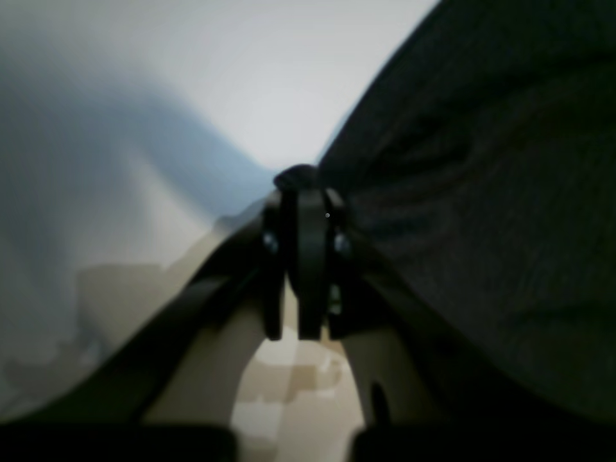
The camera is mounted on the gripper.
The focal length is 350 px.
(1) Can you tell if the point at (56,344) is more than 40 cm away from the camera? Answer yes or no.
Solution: No.
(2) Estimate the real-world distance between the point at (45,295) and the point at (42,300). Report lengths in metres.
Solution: 0.004 m.
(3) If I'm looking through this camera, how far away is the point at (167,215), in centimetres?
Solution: 20.6 cm.
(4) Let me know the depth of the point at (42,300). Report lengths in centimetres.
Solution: 20.7 cm.
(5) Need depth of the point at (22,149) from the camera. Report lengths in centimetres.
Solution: 20.9 cm.
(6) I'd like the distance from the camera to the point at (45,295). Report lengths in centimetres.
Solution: 20.7 cm.
